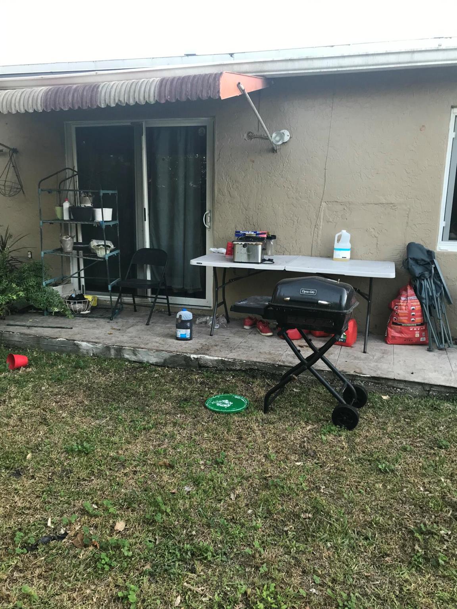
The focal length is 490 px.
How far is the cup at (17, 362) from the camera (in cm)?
419.4
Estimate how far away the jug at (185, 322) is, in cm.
465.4
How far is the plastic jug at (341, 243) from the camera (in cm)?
472.8
